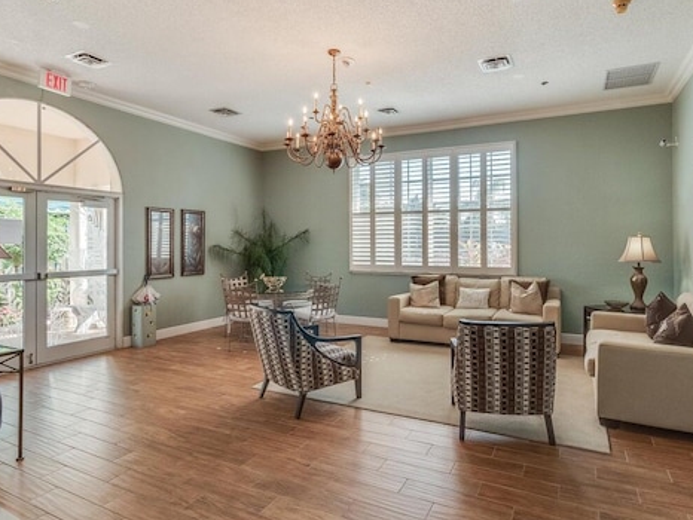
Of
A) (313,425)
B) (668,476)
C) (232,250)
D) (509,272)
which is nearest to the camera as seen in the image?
(668,476)

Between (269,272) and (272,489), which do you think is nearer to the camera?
(272,489)

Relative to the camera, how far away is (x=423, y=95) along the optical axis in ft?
18.4

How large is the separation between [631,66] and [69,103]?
661cm

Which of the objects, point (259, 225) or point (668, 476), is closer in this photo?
point (668, 476)

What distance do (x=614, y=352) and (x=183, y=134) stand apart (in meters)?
6.69

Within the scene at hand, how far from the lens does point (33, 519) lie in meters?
2.33

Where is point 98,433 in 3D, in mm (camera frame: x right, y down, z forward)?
(-1836, 1301, 3369)

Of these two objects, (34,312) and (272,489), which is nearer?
(272,489)

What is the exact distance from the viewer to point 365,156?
24.8 feet

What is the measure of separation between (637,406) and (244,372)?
3823 mm

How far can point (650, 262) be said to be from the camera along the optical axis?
509 centimetres

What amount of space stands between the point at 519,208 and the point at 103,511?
19.5 ft

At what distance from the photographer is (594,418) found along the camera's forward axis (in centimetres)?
331

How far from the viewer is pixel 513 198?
6.34m

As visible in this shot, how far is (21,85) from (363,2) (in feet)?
13.6

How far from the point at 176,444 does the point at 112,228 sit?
4.06 meters

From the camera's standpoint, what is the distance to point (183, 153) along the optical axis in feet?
23.4

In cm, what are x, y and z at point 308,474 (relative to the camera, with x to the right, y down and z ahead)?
(-22, 133, 265)

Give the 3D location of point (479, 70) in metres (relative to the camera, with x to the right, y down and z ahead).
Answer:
(1.50, -2.11, 4.73)

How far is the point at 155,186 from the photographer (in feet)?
21.9

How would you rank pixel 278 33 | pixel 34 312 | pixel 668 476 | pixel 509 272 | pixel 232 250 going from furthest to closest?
pixel 232 250 > pixel 509 272 > pixel 34 312 > pixel 278 33 > pixel 668 476

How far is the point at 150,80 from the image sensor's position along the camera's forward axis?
535 centimetres
